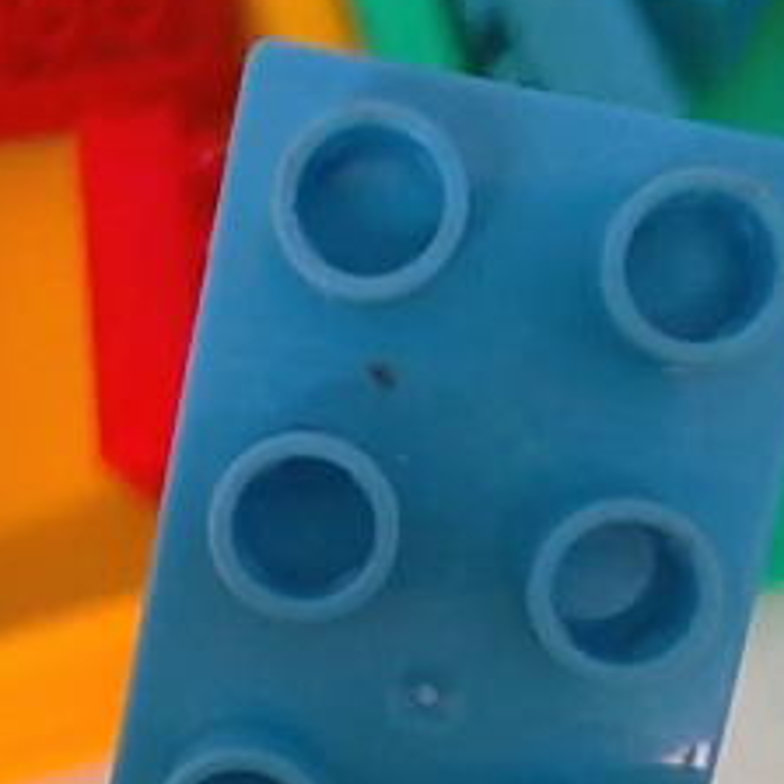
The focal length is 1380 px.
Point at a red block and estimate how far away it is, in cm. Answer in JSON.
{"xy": [152, 169], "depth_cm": 23.6}
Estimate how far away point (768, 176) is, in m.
0.066
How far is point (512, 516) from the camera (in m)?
0.068
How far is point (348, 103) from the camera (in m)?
0.066
